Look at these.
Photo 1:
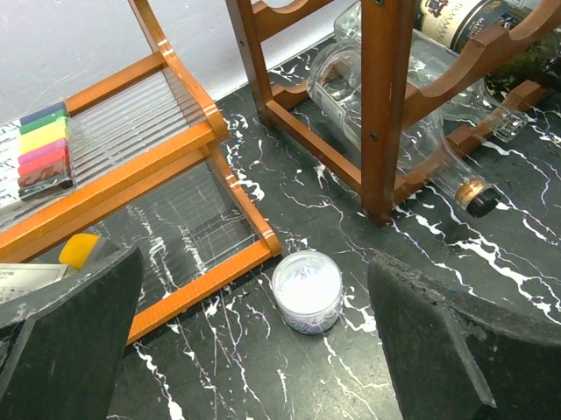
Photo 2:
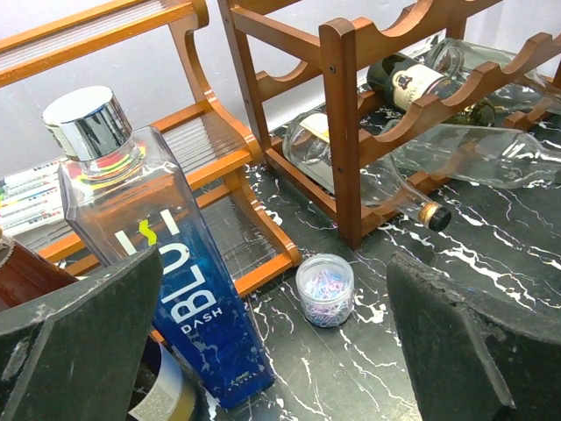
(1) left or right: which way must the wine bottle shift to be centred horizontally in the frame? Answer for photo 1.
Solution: Left.
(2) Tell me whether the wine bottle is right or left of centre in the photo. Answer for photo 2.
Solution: Left.
